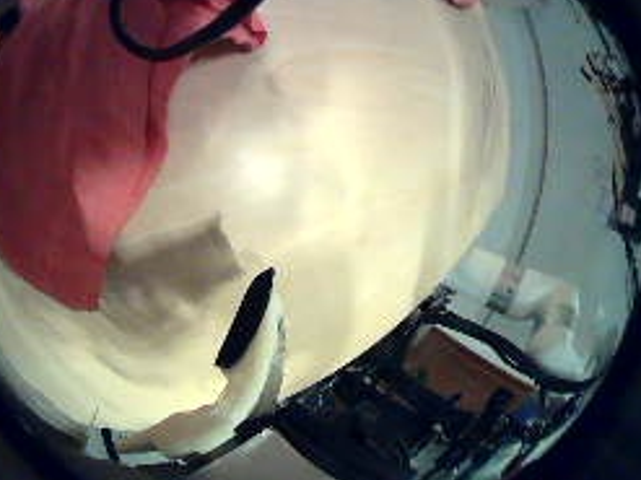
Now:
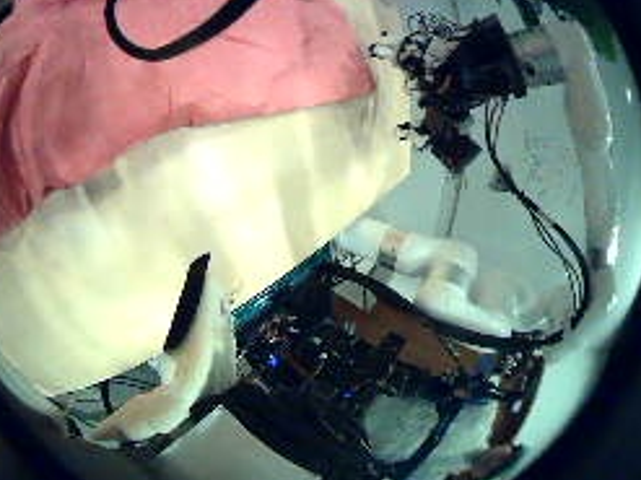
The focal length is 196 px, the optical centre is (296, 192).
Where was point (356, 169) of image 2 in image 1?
[483, 185]
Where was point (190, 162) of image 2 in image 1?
[345, 121]
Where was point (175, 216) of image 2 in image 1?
[290, 244]
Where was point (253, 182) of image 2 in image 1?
[417, 187]
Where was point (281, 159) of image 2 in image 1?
[445, 155]
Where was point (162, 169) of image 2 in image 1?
[282, 122]
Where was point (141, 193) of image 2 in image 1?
[215, 176]
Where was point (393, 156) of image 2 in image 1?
[499, 174]
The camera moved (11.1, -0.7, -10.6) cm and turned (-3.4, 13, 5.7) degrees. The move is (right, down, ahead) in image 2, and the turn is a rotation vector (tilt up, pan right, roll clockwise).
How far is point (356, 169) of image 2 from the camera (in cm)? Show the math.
Match in image 1: (483, 185)
Lens distortion: too large to triangulate
Depth by eye ≈ 40.6 cm
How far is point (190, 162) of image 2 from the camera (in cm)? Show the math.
Match in image 1: (345, 121)
Lens distortion: too large to triangulate
Depth by eye ≈ 19.2 cm
